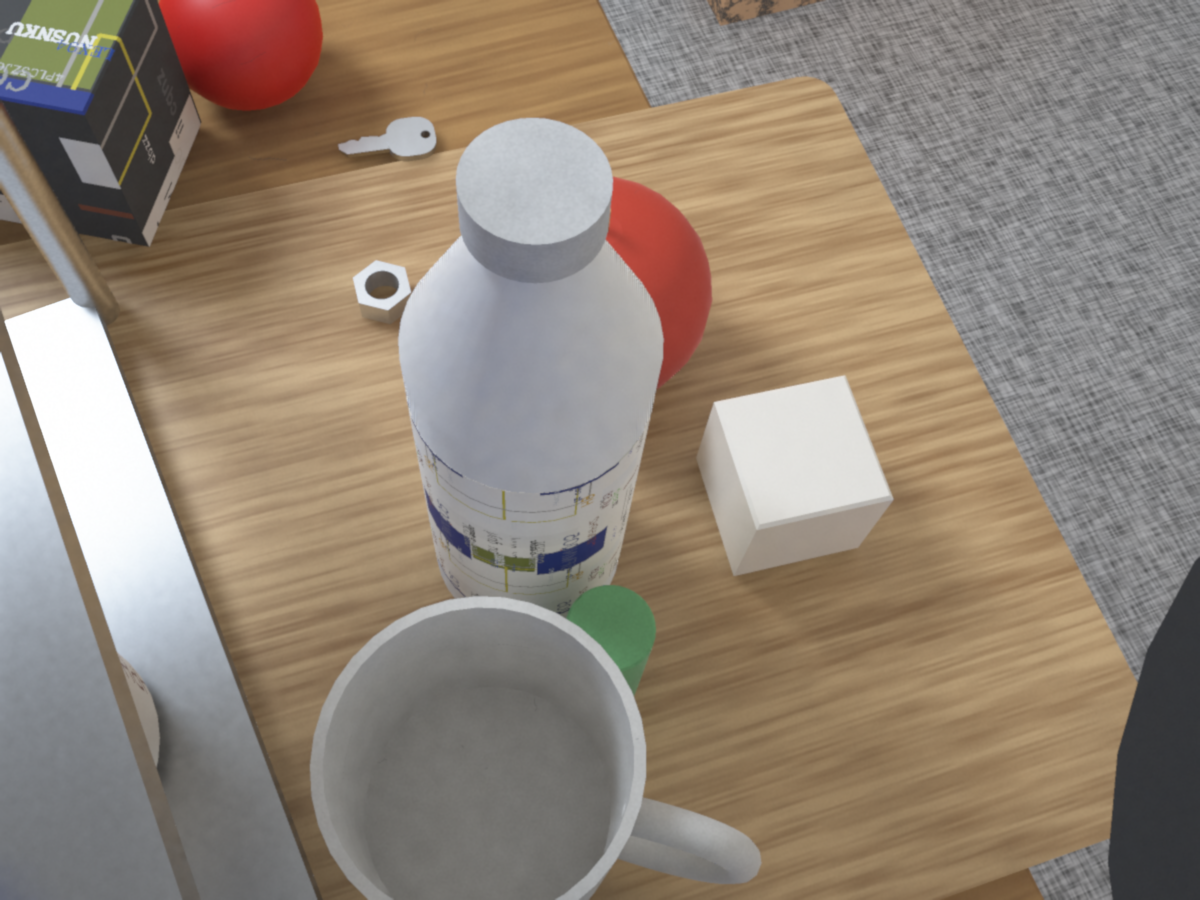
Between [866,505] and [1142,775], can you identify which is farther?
[866,505]

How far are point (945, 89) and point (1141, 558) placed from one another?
2.436ft

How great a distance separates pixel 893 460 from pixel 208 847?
0.260 meters

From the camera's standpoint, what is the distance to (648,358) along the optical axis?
0.270m

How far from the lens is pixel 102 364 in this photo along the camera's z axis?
1.334 feet

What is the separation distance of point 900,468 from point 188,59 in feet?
0.994

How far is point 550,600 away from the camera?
0.361m

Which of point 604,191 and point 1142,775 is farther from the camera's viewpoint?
point 604,191

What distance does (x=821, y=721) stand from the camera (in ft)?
1.254

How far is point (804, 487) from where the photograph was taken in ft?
1.205

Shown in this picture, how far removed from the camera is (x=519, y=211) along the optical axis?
8.70 inches

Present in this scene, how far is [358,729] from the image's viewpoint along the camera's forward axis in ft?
1.055

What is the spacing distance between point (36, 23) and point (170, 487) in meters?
0.160

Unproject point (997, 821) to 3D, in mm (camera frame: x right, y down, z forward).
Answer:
(126, 118, 372)

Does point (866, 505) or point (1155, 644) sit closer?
point (1155, 644)

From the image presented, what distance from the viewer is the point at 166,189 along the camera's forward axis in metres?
0.448

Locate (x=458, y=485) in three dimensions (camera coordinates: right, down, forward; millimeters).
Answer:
(-35, 9, 292)
